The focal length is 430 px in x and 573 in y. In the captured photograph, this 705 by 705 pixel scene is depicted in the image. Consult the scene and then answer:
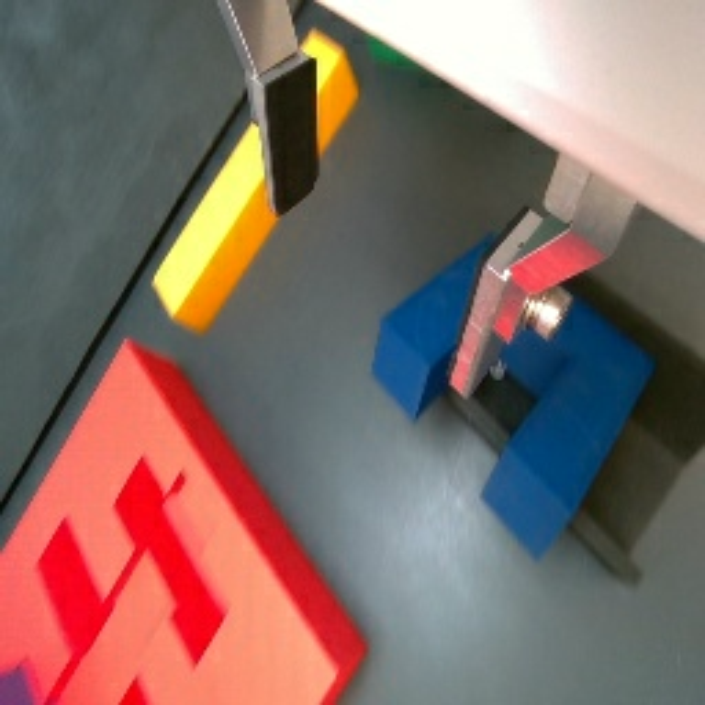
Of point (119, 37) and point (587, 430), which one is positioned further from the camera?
point (119, 37)

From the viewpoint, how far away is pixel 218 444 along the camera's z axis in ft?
1.025

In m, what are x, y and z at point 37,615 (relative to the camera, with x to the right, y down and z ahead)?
(-0.213, 0.136, 0.297)

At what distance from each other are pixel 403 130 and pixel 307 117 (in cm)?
21.6

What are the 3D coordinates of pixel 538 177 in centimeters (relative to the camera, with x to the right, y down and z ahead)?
(13.0, -8.9, 28.6)

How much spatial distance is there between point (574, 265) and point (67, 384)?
43.2cm

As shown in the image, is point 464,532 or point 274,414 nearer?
point 464,532

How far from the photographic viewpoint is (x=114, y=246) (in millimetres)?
386

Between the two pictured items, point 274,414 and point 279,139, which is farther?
point 274,414

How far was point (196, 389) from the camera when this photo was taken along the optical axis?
353 mm

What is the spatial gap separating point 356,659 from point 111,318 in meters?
0.322

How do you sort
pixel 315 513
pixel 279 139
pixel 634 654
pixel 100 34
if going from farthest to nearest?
pixel 100 34 → pixel 315 513 → pixel 634 654 → pixel 279 139

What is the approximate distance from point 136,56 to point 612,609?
1.481ft

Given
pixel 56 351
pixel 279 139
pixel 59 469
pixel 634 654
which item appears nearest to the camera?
pixel 279 139

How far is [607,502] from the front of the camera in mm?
231

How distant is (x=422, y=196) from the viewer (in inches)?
12.36

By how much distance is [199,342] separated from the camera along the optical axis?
14.24 inches

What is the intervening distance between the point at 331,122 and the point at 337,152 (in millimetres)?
18

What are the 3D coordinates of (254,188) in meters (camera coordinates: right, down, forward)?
(-0.068, -0.095, 0.326)

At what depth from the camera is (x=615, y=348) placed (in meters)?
0.216

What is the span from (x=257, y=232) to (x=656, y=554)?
307 millimetres

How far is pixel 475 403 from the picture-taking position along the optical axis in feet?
0.741

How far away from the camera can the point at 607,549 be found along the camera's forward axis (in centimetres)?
19.2
